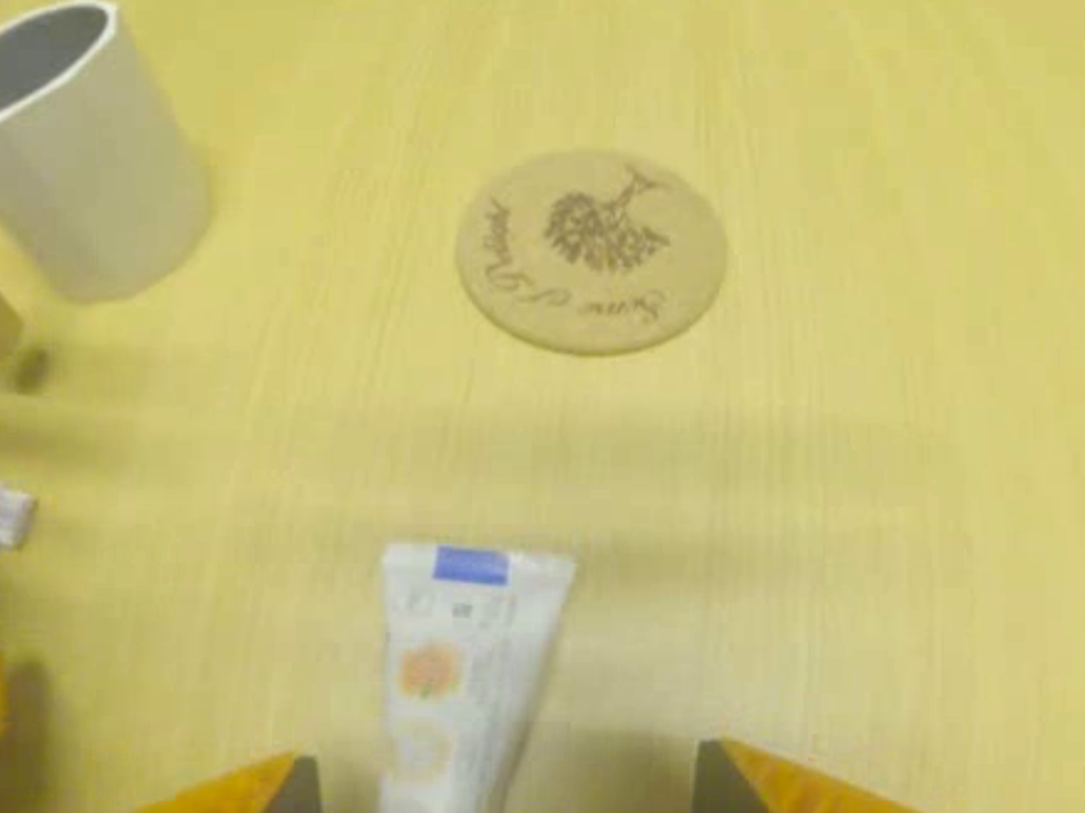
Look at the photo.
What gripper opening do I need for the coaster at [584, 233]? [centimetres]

9.1 centimetres

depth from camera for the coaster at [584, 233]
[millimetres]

265 millimetres

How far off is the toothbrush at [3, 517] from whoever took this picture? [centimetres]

21.8 centimetres

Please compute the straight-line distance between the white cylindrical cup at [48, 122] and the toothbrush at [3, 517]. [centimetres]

14.0 centimetres

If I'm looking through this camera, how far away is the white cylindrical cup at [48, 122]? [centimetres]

19.1 centimetres

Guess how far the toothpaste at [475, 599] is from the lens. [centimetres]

19.3 centimetres

